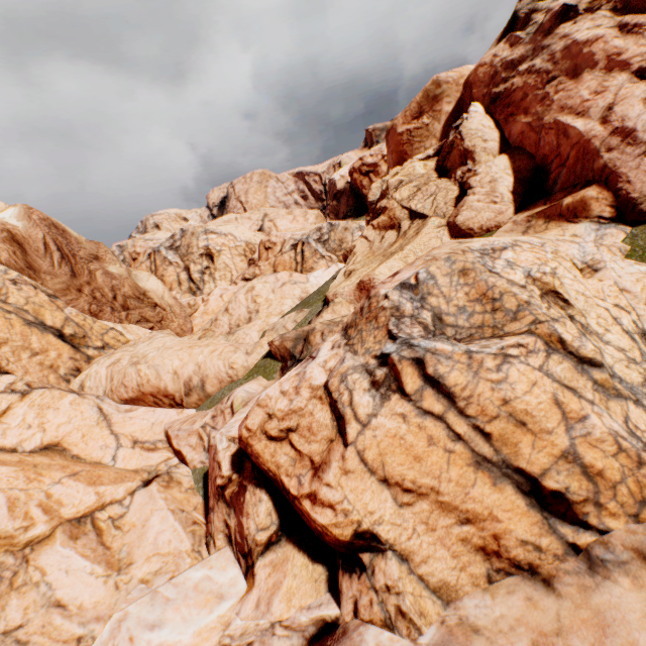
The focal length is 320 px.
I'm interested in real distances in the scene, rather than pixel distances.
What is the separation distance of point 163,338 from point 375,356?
34.7ft

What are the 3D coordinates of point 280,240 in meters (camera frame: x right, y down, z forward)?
(-4.45, -8.53, 33.50)

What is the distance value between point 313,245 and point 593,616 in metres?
28.3

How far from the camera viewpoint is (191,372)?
10211mm

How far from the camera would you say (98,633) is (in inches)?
203

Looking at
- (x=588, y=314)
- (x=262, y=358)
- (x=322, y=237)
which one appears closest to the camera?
(x=588, y=314)

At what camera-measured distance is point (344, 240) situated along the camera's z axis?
94.6ft

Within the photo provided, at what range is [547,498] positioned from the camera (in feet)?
12.6

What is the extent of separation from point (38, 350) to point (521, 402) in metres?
14.6

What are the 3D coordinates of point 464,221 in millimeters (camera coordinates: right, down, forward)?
(3811, -2726, 8680)

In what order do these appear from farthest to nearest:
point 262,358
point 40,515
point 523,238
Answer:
point 262,358
point 40,515
point 523,238

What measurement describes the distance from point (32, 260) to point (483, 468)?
70.7 feet

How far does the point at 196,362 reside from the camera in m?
10.3

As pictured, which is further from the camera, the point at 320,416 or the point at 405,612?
the point at 320,416

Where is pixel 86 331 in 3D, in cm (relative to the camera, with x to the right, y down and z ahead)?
(-1018, 37, 1389)

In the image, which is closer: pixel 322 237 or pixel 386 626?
pixel 386 626

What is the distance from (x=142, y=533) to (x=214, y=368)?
4.58 m

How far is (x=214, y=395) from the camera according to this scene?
33.8 ft

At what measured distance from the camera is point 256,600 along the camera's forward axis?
4738mm

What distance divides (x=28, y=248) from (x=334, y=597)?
68.3ft

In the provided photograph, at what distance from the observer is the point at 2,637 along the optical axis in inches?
201

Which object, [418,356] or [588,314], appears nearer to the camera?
[418,356]

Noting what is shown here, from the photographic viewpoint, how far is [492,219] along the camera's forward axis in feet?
27.8
